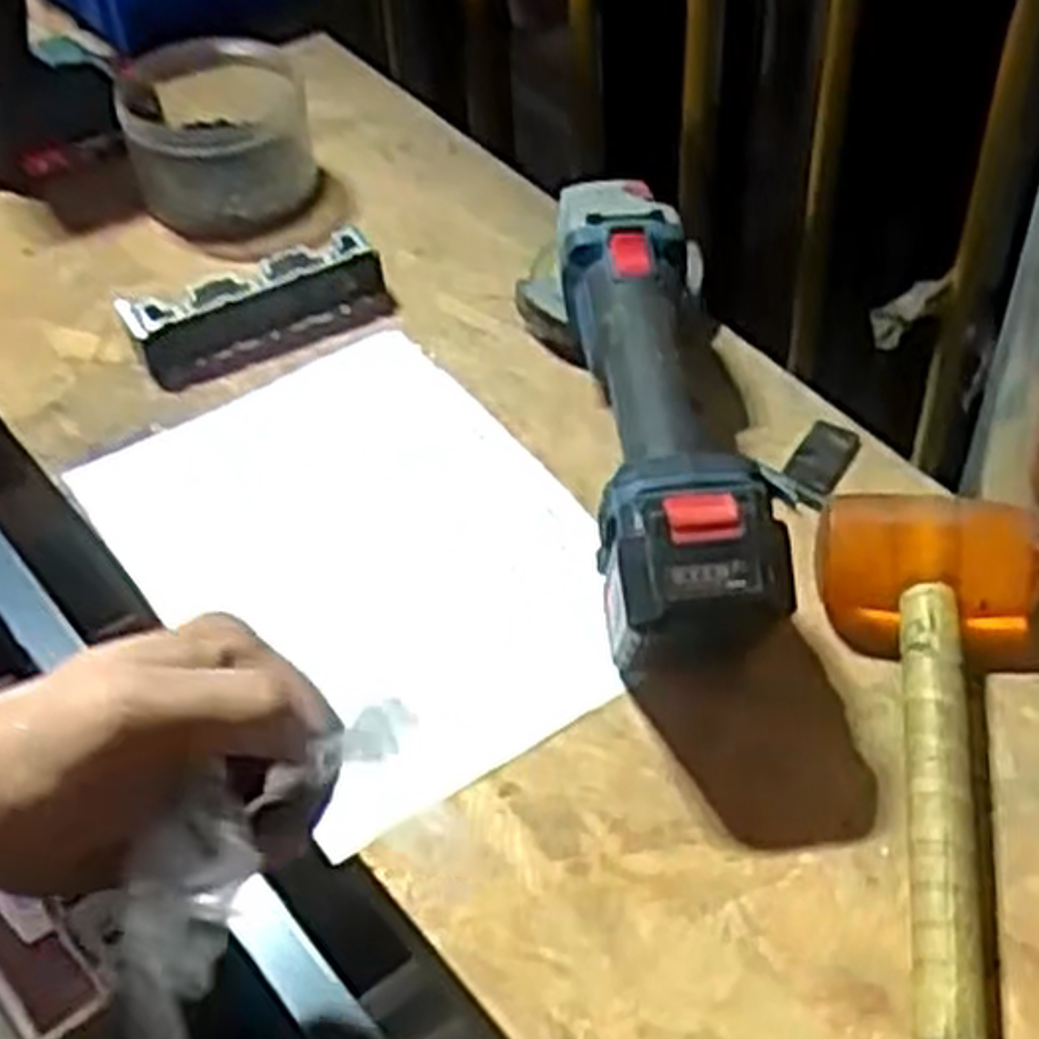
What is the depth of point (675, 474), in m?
0.698
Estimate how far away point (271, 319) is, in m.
0.819
